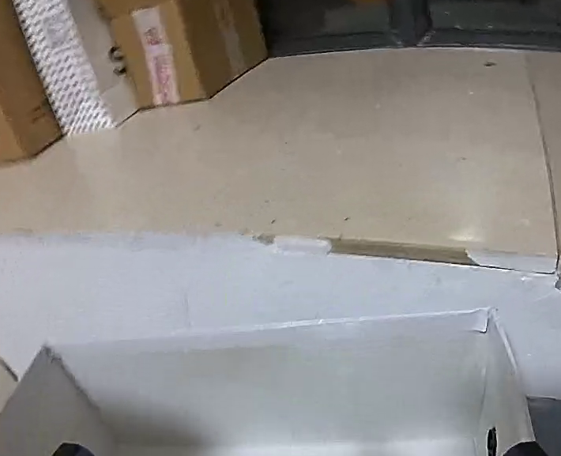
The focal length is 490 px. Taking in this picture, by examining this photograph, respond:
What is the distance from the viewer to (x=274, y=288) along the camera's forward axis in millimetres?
339

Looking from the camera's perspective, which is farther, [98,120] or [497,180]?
[98,120]

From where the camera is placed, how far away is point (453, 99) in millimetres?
478

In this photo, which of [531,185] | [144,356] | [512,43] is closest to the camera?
[144,356]

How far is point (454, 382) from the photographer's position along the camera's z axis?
257 millimetres

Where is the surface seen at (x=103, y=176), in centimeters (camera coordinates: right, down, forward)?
(-19.3, -6.1, 50.8)

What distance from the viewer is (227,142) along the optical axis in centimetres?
49.0

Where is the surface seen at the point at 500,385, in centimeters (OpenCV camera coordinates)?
(11.0, 7.5, 21.5)

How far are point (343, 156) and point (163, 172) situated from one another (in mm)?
176

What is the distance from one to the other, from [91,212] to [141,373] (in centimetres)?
19.7

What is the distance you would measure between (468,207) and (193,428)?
9.55 inches

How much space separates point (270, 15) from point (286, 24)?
0.03 metres

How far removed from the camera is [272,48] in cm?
82.0

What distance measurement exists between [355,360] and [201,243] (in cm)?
14.4

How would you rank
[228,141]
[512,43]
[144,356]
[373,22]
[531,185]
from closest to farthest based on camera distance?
1. [144,356]
2. [531,185]
3. [228,141]
4. [512,43]
5. [373,22]

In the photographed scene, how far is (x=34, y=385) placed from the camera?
0.897 ft

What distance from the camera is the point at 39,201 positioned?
1.659ft

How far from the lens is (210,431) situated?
1.035ft

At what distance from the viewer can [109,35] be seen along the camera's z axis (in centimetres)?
64.5

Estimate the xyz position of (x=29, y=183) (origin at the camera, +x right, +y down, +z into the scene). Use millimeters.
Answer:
(-323, -68, 570)

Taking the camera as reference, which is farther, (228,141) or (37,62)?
(37,62)

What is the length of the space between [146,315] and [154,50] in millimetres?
398
